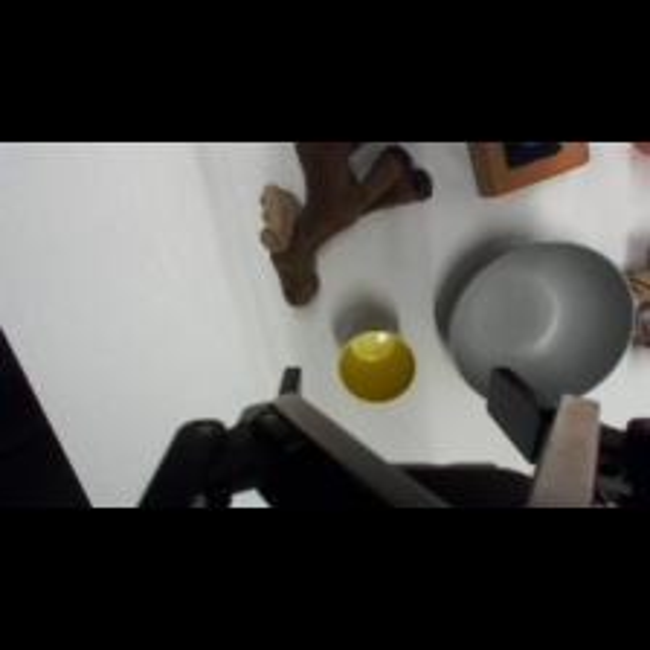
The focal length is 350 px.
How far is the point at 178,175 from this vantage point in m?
0.386

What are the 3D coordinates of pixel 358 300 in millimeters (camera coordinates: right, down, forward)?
(38, -34, 415)

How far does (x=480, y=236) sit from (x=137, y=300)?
0.409 metres

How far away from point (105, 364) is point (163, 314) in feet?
0.367

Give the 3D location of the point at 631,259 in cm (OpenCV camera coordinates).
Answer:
(33.2, -7.6, 38.2)

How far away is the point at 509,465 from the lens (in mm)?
470

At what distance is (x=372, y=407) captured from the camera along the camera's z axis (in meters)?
0.456

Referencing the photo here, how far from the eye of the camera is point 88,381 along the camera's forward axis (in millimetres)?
470

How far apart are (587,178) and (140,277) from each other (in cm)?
50.5

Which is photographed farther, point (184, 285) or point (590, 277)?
point (184, 285)

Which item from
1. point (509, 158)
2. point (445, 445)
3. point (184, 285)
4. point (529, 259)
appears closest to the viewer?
point (509, 158)

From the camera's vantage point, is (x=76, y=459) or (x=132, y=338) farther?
(x=76, y=459)

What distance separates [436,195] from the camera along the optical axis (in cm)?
37.6

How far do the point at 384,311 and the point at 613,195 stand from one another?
0.264 m

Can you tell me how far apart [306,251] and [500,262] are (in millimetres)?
208

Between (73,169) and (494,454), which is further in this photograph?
(494,454)

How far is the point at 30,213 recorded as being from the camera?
1.335ft

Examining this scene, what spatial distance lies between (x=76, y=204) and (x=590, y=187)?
561 millimetres

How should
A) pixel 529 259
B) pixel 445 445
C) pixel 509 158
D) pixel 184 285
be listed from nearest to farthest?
1. pixel 509 158
2. pixel 529 259
3. pixel 184 285
4. pixel 445 445

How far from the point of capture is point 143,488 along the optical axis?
0.522m

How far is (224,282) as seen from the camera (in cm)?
41.9

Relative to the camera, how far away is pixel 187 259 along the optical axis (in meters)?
0.413

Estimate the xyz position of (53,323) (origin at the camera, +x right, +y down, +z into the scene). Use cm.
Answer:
(-34.7, -0.7, 44.7)
